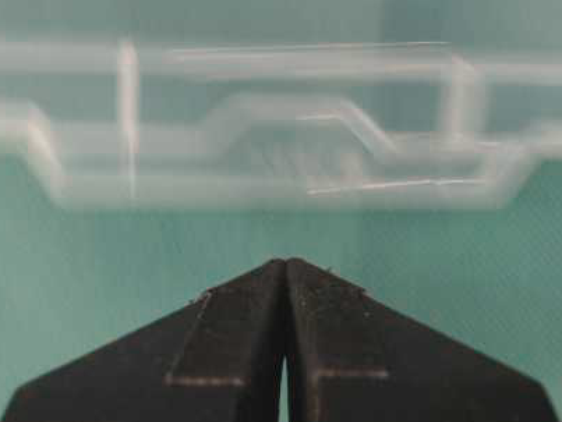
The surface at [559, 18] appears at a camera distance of 18.4 centimetres.
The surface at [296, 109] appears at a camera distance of 18.6 centimetres.
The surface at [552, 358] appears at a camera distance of 20.0 centimetres.
